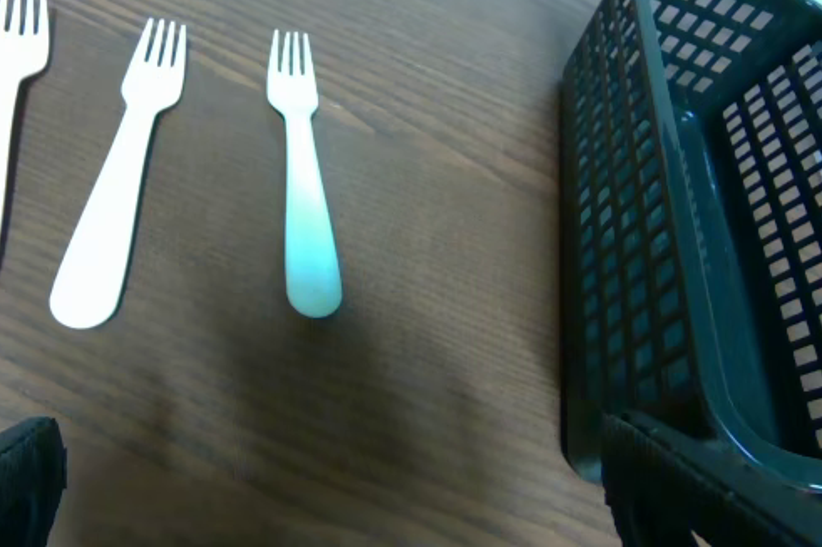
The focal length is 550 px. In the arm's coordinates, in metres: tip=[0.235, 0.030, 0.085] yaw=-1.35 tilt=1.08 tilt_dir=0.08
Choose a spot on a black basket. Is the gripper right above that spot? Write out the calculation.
Black basket: at (717, 119)
Going straight down, the gripper lands at: (260, 520)
Offset right in the image: about 0.262 m
Offset up in the image: about 0.235 m
Image right, in the arm's axes = (cos(yaw), sin(yaw)) = (cos(-1.35), sin(-1.35)) = (0.219, -0.976)
Image up, in the arm's axes = (-sin(yaw), cos(yaw)) = (0.976, 0.219)
Move = offset right * image right + offset up * image up = 0.262 * (0.219, -0.976) + 0.235 * (0.976, 0.219) = (0.287, -0.204) m
New position = tip + move = (0.235, 0.030) + (0.287, -0.204) = (0.522, -0.174) m
Distance to move = sqrt(0.287^2 + (-0.204)^2) = 0.352 m
Lined up (within 0.02 m)? 0.352 >= 0.02, so no
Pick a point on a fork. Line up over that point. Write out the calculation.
Fork: at (89, 285)
Going straight down, the gripper lands at: (260, 520)
Offset right in the image: about -0.070 m
Offset up in the image: about 0.074 m
Image right, in the arm's axes = (cos(yaw), sin(yaw)) = (cos(-1.35), sin(-1.35)) = (0.219, -0.976)
Image up, in the arm's axes = (-sin(yaw), cos(yaw)) = (0.976, 0.219)
Move = offset right * image right + offset up * image up = -0.070 * (0.219, -0.976) + 0.074 * (0.976, 0.219) = (0.057, 0.085) m
New position = tip + move = (0.235, 0.030) + (0.057, 0.085) = (0.292, 0.115) m
Distance to move = sqrt(0.057^2 + 0.085^2) = 0.102 m
Lined up already (within 0.02 m)? 0.102 >= 0.02, so no
